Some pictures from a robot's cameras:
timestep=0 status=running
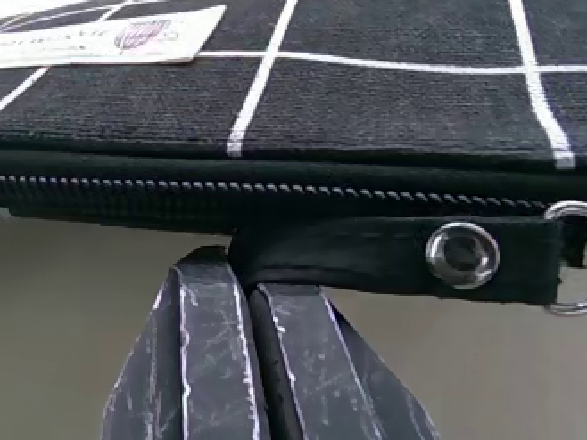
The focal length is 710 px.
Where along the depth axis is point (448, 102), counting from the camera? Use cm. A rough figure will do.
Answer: 10
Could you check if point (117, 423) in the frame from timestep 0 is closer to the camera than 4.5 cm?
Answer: no
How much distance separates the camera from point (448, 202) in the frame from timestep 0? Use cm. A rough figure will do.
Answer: 9
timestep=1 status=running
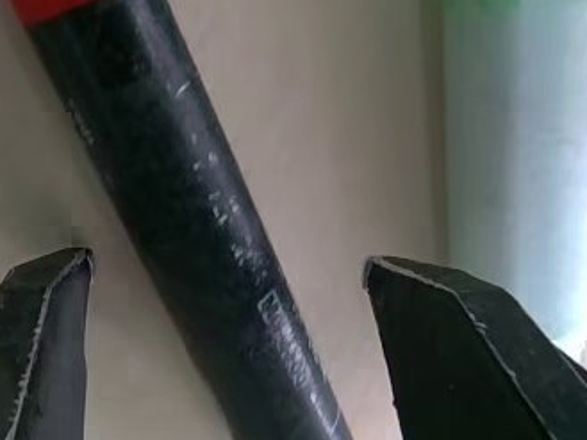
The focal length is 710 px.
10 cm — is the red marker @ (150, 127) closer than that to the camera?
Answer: yes
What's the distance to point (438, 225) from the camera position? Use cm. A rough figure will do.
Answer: 12
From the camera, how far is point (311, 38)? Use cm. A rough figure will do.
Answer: 10
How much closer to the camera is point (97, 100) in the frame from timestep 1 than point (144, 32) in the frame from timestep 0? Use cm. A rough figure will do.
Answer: 5
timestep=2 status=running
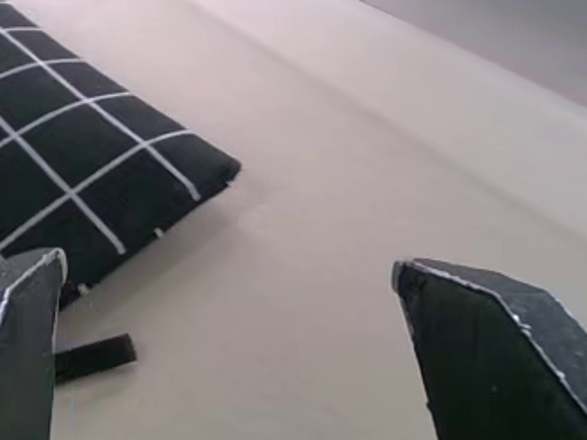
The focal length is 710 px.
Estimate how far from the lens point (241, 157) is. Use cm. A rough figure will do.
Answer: 27
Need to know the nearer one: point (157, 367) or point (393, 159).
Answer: point (157, 367)
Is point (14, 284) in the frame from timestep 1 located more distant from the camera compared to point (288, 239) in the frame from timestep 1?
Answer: no
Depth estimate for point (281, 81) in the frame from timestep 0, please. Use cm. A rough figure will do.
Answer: 11
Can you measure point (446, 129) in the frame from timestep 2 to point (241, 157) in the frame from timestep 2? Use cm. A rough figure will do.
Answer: 8
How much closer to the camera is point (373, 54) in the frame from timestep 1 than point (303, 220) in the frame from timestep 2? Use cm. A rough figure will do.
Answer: 15
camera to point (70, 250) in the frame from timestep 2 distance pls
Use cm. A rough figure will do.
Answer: 23
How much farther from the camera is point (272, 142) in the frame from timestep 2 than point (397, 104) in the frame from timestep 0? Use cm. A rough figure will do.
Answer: 18
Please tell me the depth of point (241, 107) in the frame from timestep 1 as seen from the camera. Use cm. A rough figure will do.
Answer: 10
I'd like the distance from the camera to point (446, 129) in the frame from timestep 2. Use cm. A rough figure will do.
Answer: 28
